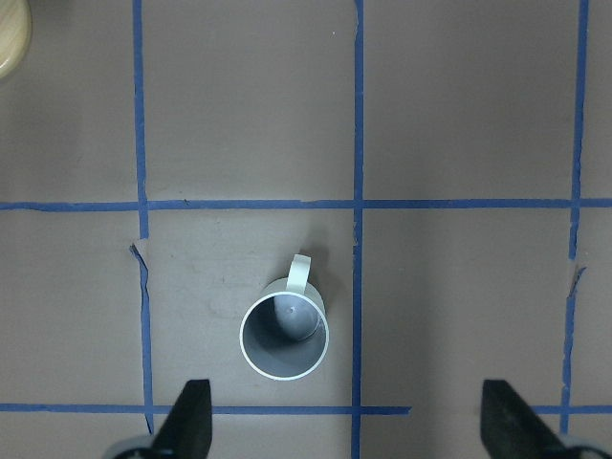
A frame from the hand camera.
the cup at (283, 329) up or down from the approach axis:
down
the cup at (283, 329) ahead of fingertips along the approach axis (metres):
0.34
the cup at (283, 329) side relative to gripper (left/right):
left
